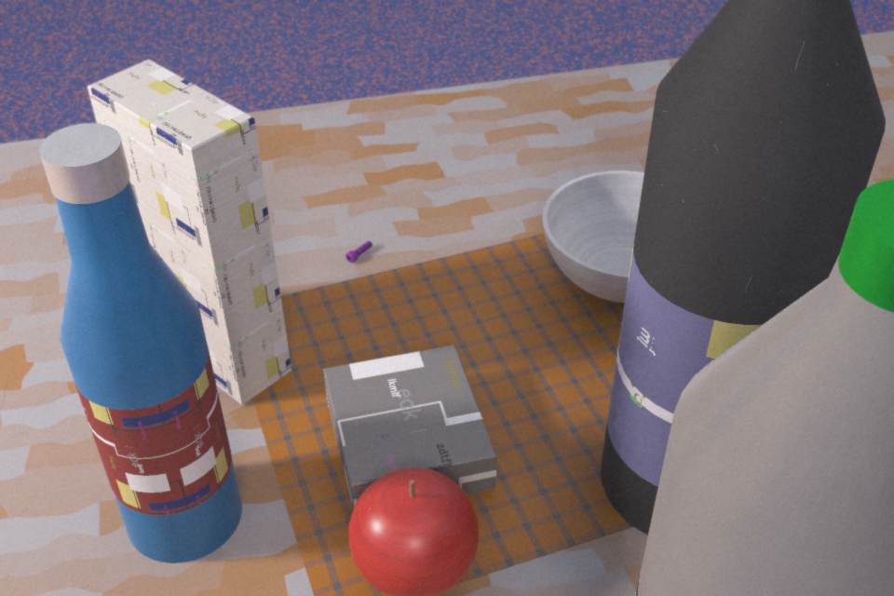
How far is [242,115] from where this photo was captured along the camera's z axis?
507mm

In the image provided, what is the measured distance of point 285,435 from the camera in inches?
23.05

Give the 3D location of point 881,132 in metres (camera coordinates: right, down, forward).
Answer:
(0.164, -0.062, 0.390)

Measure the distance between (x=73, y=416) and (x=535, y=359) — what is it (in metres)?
0.274

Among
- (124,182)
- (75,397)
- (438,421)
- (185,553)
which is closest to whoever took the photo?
(124,182)

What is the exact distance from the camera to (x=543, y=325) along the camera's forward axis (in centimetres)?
65.3

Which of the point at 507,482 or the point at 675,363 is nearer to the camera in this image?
the point at 675,363

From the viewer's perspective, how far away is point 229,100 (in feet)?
7.744

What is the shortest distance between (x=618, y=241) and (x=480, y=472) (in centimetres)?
23.2

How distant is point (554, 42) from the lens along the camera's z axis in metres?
2.561

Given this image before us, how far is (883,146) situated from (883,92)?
0.086 metres

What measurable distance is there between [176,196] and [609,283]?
26.1cm

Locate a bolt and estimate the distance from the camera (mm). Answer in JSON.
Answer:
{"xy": [357, 252], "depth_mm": 700}

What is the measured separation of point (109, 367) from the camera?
1.414ft

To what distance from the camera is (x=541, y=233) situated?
72.5 centimetres

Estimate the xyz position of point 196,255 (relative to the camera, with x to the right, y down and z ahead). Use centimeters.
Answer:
(-13.1, -2.2, 54.1)

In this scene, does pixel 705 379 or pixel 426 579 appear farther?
pixel 426 579

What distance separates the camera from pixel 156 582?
0.515 meters
